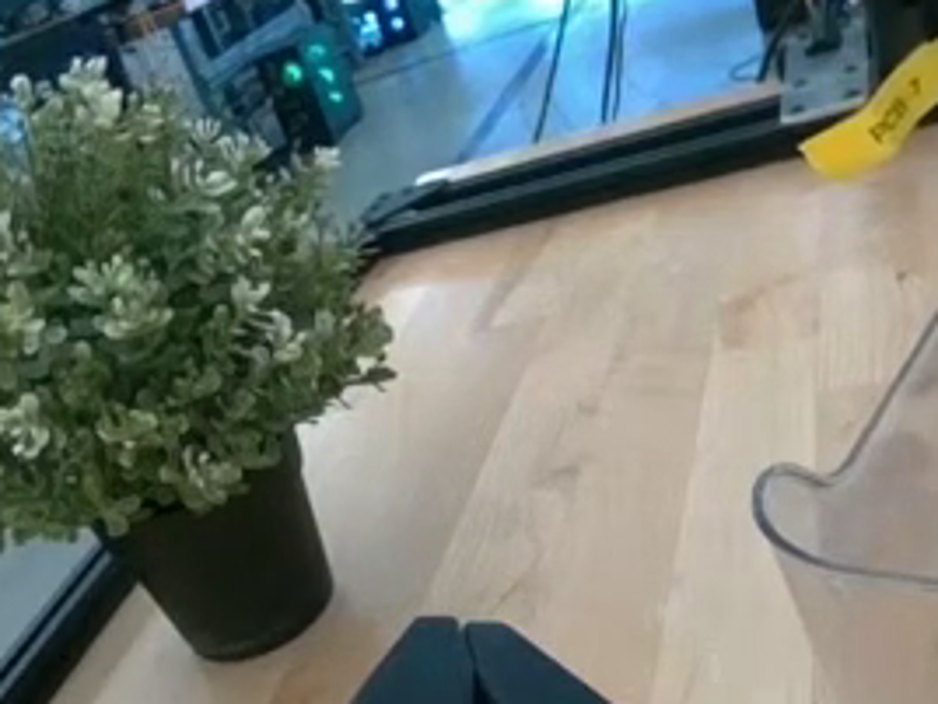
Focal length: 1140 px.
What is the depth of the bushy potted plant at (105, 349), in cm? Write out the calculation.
True span ≈ 14.1 cm
Edges: (42, 537), (185, 116)
Apparent span = sqrt((185 - 42)^2 + (537 - 116)^2) = 445 px
Distance = focal length * true span / apparent span = 1140 * 14.1 / 445 = 36.1 cm
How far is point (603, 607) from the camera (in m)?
0.40
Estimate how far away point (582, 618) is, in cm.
39.5
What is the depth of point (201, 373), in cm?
35.2
